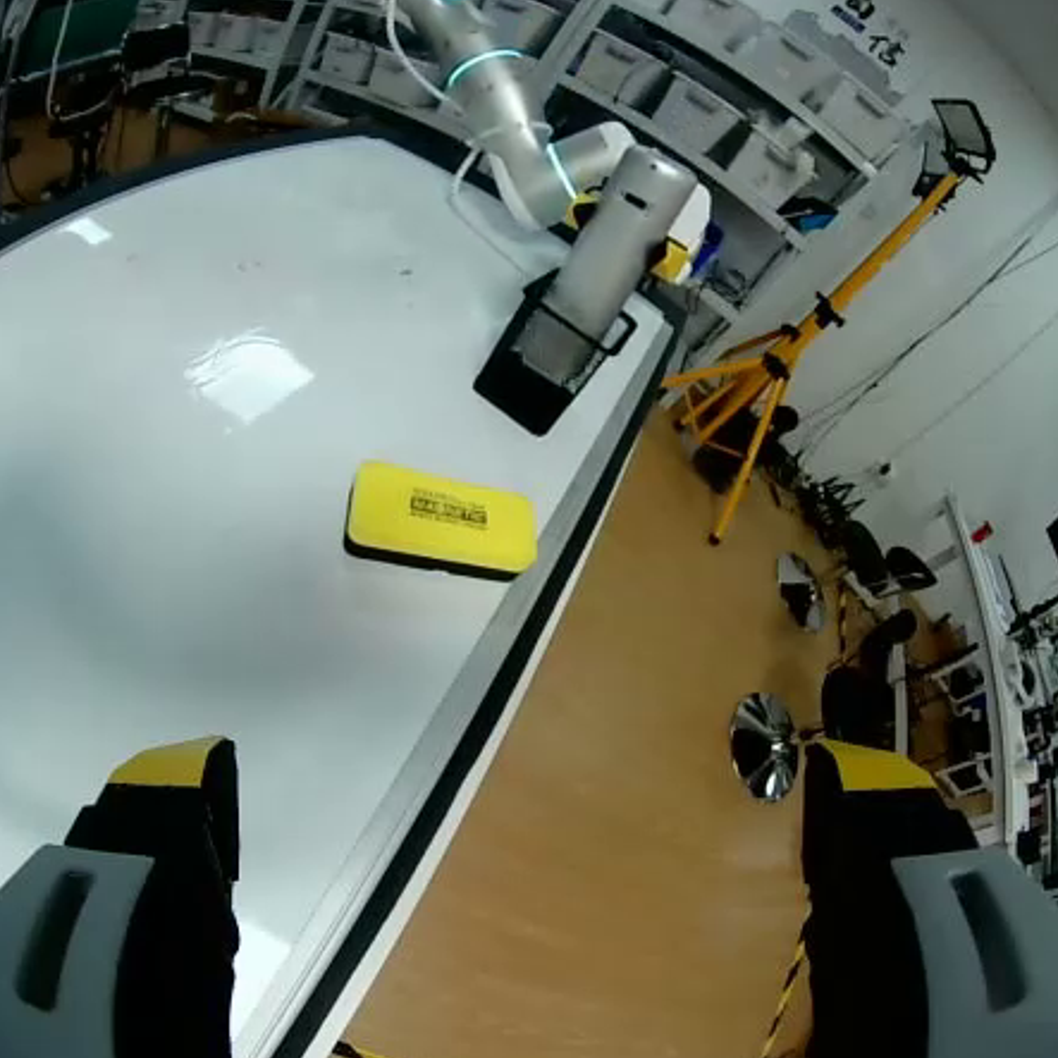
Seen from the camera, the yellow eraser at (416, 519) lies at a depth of 0.272 metres.
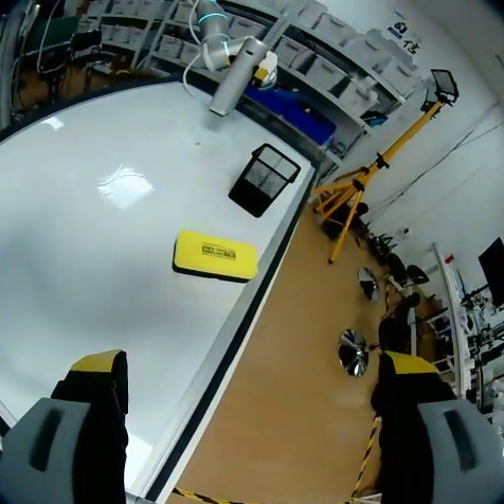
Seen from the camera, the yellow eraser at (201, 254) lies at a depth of 0.269 metres.
